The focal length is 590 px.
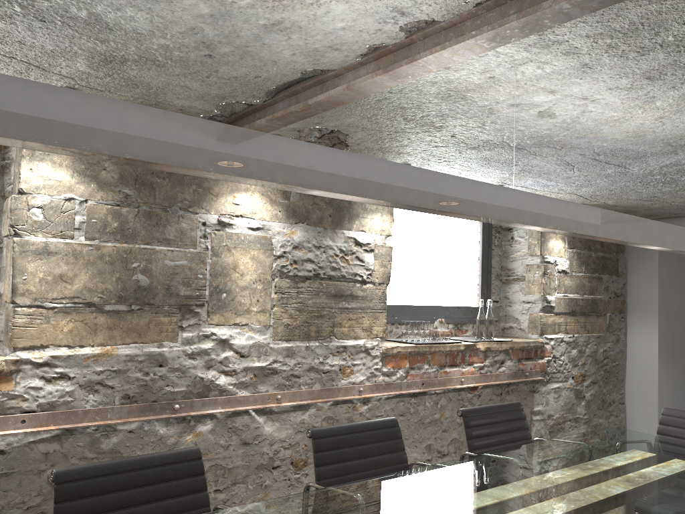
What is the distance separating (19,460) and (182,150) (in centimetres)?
182

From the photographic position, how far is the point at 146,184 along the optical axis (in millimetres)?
2741

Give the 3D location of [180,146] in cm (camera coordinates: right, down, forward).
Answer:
(-34, -23, 124)

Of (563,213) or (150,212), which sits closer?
(563,213)

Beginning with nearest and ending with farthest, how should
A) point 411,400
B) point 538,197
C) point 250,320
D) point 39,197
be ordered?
point 538,197 < point 39,197 < point 250,320 < point 411,400

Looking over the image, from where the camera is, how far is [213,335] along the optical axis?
291 cm

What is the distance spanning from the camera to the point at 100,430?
2.58 metres

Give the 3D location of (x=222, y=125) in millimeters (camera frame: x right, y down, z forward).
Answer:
(-263, -288, 1301)

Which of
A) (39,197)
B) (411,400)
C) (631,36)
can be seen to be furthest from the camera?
(411,400)

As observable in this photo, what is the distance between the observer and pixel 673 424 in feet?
10.0

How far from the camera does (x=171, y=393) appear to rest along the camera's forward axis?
9.10 feet

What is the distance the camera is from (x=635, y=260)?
215 inches

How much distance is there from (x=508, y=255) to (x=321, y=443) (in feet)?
10.0

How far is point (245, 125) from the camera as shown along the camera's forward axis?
2623mm

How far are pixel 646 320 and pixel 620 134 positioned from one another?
3212 mm

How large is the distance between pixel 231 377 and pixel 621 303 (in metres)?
3.94

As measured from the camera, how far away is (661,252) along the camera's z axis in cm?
533

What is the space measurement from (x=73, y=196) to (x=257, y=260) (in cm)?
94

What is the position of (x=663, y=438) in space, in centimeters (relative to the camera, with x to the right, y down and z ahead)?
(161, 91, 297)

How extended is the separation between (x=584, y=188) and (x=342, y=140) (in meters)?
1.91

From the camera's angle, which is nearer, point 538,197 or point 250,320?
point 538,197

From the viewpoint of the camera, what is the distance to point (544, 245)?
469 cm

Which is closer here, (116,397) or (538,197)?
(538,197)
